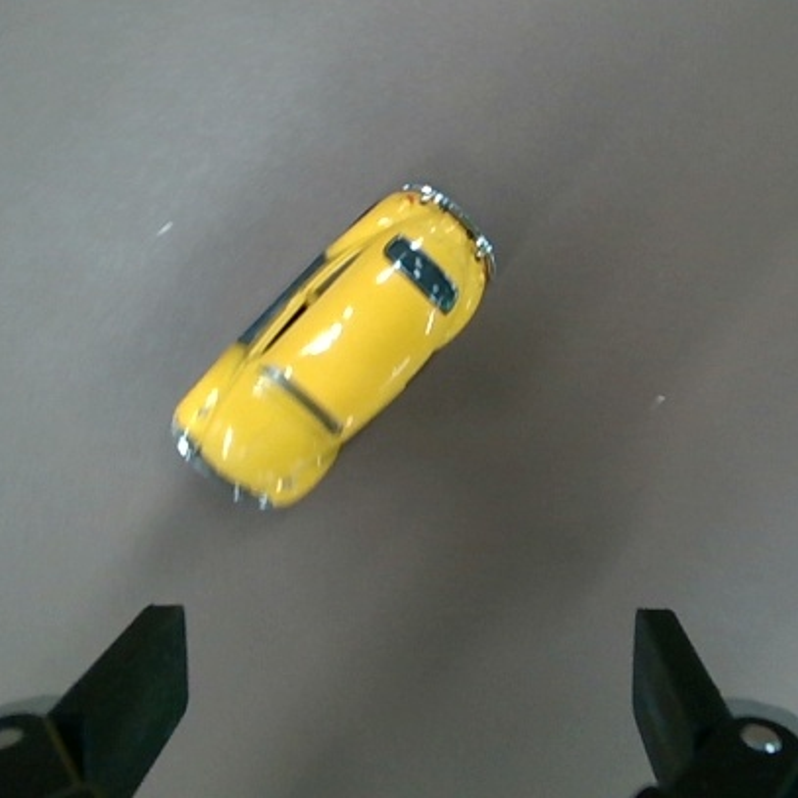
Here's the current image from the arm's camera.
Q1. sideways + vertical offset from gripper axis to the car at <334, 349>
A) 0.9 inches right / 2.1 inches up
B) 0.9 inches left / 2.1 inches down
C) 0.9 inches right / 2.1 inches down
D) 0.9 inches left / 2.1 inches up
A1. D)

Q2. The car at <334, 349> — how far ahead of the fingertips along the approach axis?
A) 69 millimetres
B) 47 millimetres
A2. B)

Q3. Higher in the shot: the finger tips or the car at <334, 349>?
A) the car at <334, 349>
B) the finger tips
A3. A)

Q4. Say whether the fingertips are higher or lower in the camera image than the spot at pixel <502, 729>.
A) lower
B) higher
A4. B)

